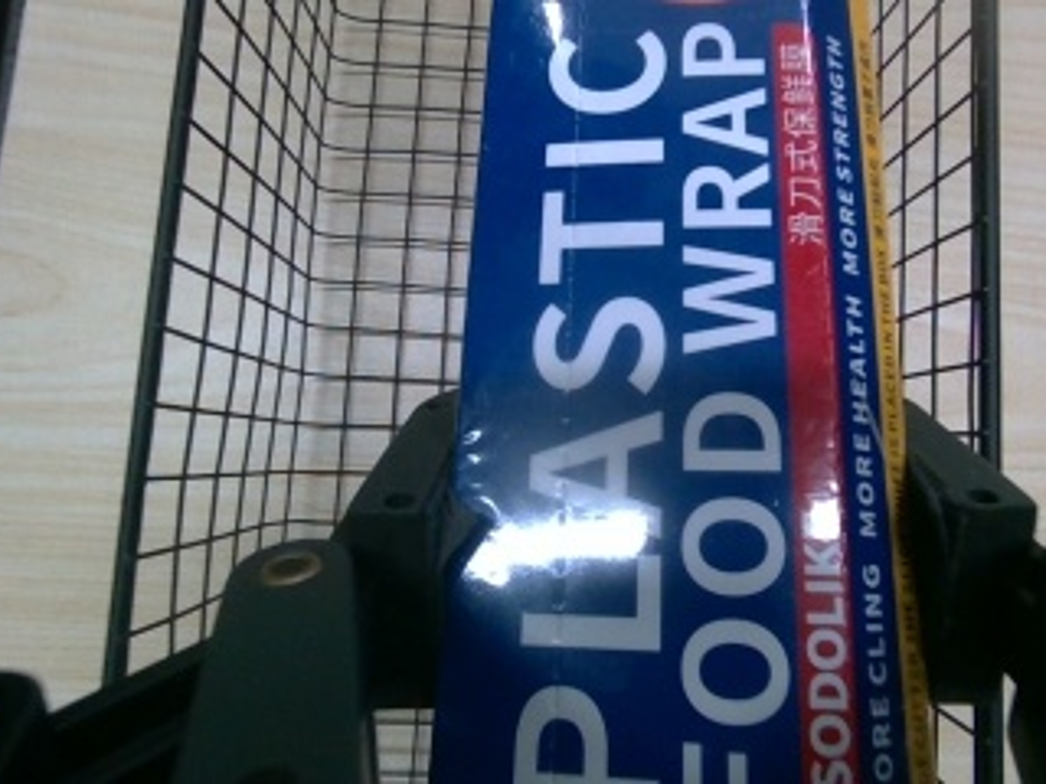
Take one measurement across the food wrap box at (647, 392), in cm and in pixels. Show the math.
Real size ≈ 5.0 cm
Edges: (462, 392), (900, 392)
Size in the image = 900 - 462 = 438 px
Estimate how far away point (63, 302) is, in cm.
19.5
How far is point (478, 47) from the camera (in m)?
0.21
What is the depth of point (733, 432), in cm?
7.8
